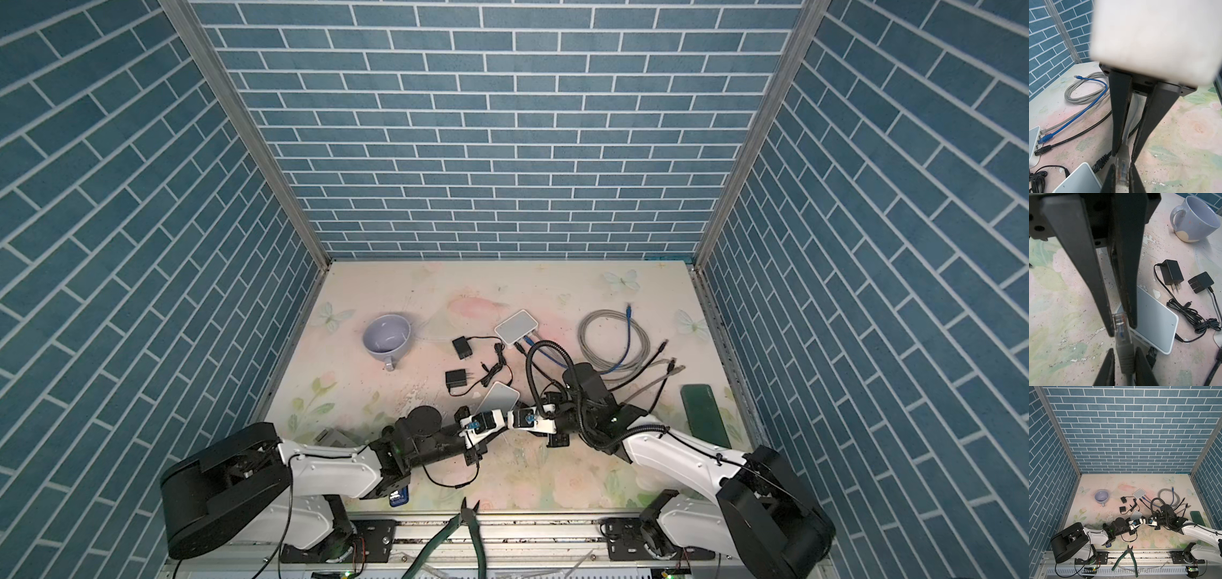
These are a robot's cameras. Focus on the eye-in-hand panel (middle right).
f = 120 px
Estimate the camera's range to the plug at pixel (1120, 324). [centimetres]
8.8 centimetres
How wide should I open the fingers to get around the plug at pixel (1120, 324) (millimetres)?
13 millimetres
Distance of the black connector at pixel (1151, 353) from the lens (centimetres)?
18.0 centimetres
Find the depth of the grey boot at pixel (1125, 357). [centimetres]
8.8 centimetres
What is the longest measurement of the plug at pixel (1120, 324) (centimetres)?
4.6 centimetres
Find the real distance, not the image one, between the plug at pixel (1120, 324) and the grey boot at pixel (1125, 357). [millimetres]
24 millimetres
